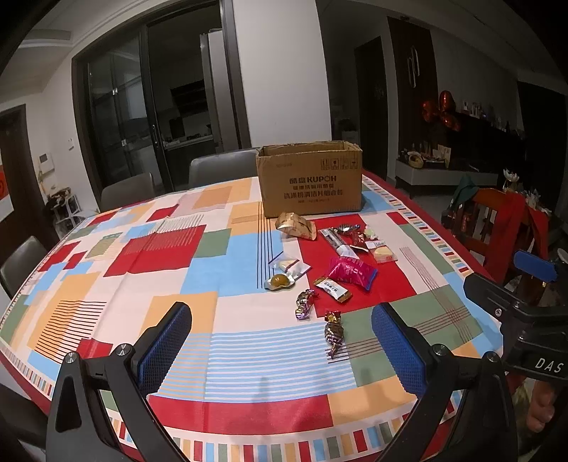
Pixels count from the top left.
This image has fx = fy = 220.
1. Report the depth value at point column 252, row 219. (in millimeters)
I'd say 536 millimeters.
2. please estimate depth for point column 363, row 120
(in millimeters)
That's 3023 millimeters.
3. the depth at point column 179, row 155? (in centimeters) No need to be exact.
319 centimeters from the camera.
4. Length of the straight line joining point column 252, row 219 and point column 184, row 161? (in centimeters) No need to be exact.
My estimate is 340 centimeters.
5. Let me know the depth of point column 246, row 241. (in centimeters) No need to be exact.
About 45 centimeters.
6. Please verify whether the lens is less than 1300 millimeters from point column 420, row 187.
no
